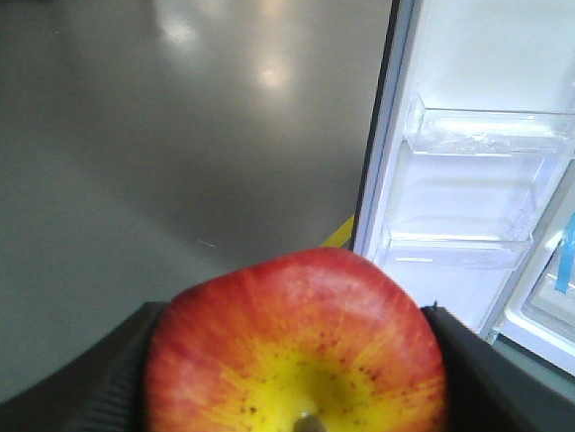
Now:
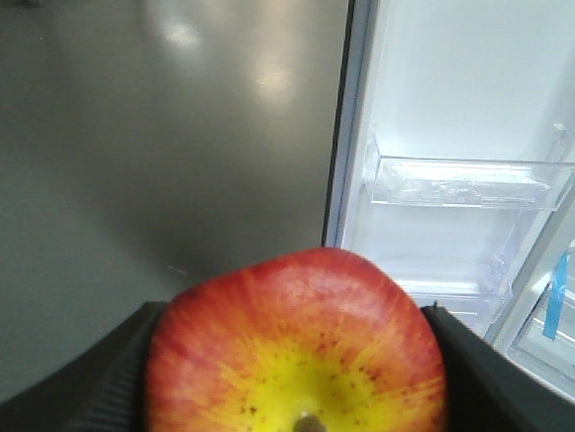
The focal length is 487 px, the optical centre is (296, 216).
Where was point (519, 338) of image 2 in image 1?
[532, 295]
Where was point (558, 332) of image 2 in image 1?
[570, 285]
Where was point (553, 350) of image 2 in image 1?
[565, 304]
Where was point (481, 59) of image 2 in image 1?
[511, 24]
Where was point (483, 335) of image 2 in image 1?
[501, 288]
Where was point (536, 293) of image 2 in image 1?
[549, 251]
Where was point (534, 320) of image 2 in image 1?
[548, 275]
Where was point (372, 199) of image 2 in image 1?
[414, 150]
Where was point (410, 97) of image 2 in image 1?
[448, 59]
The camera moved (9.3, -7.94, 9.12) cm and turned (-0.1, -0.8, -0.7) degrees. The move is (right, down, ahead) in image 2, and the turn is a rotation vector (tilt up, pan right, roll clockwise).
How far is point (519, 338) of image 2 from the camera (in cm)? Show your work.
Match in image 1: (532, 295)
Lens distortion: small
Without the rotation = (532, 295) rotated by (0.1, 0.8, 0.7) degrees = (539, 298)
Disparity in y = 298 - 338 = -40 px
Pixels from centre = 298 - 216 = 82 px
Depth = (focal length * move down - pixels from centre * move ahead) / disparity = (487 * (-7.94) - 82 * 9.12) / (-40) = (-3866.78 - 747.84) / (-40) = -4614.62 / (-40) = 115.4 cm
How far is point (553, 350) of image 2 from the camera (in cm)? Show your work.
Match in image 1: (565, 304)
Lens distortion: small
Without the rotation = (565, 304) rotated by (0.1, 0.8, 0.7) degrees = (573, 307)
Disparity in y = 307 - 350 = -43 px
Pixels from centre = 307 - 216 = 91 px
Depth = (focal length * move down - pixels from centre * move ahead) / disparity = (487 * (-7.94) - 91 * 9.12) / (-43) = (-3866.78 - 829.92) / (-43) = -4696.7 / (-43) = 109.2 cm
